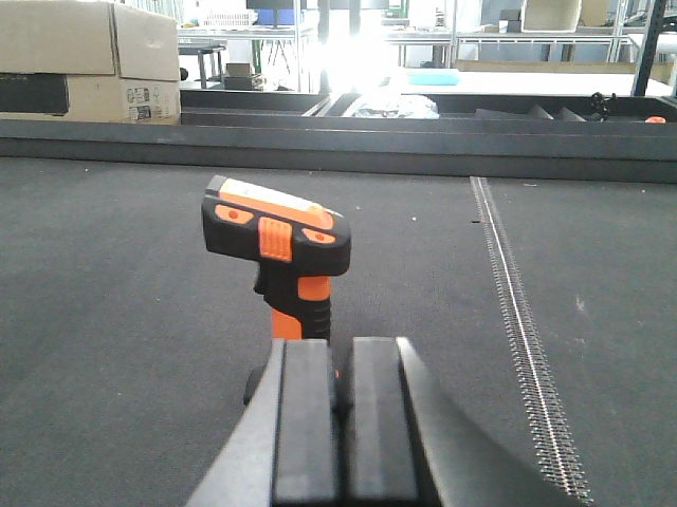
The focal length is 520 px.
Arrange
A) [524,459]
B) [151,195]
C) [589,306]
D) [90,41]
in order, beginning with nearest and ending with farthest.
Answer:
[524,459] < [589,306] < [151,195] < [90,41]

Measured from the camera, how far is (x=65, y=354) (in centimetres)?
48.6

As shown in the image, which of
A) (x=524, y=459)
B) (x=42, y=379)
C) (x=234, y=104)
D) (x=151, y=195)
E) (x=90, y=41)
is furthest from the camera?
(x=234, y=104)

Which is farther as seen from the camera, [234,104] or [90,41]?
[234,104]

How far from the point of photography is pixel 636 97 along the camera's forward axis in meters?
1.821

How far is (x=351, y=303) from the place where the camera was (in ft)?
1.843

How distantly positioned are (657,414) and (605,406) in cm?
3.7

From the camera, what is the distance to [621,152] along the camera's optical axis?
89.3 cm

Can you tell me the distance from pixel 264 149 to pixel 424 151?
29.7cm

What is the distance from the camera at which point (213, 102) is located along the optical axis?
2005mm

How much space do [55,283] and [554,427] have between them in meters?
0.537

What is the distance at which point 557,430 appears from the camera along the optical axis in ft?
1.310

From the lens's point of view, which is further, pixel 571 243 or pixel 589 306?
pixel 571 243

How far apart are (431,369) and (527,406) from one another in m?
0.082

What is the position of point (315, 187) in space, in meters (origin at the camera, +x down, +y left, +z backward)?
(-0.086, 0.039, -0.901)

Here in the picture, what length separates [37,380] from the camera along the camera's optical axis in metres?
0.452

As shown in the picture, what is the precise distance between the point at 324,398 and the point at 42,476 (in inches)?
14.07

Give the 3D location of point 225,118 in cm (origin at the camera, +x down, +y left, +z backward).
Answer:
(-28.8, 27.2, -127.2)

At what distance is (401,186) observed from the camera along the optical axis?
903 millimetres

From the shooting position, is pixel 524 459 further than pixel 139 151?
No

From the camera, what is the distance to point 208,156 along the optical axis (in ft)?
3.319

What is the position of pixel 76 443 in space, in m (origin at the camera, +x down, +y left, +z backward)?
(0.151, 0.192, -0.389)

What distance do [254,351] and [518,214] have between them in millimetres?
475
